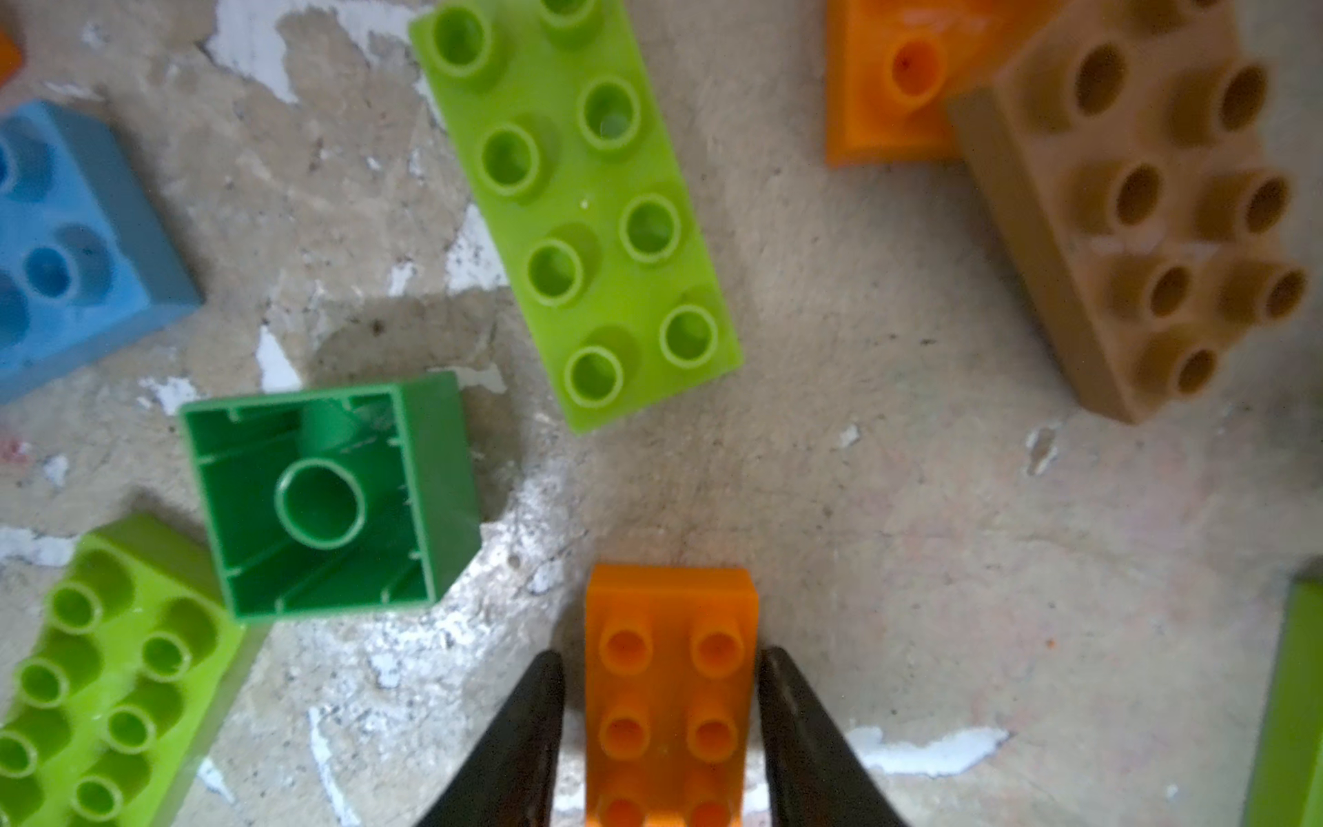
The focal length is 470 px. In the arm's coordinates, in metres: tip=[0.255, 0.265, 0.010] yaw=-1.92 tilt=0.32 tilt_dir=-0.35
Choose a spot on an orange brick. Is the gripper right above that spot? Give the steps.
Orange brick: at (668, 695)
Spot straight below the gripper: (661, 677)
Error right in the picture ≈ 0.002 m
Error up in the picture ≈ 0.004 m
Picture right, in the arm's axes = (cos(yaw), sin(yaw)) = (cos(-1.92), sin(-1.92)) = (-0.342, -0.940)
Picture up, in the arm's axes = (-sin(yaw), cos(yaw)) = (0.940, -0.342)
Move = error right · picture right + error up · picture up = 0.002 · (-0.342, -0.940) + 0.004 · (0.940, -0.342) = (0.003, -0.003) m
Goal = tip + move = (0.255, 0.265) + (0.003, -0.003) = (0.258, 0.262) m
Length of the move = √(0.003² + (-0.003)²) = 0.004 m
Lined up (within 0.02 m)? 0.004 < 0.02, so yes
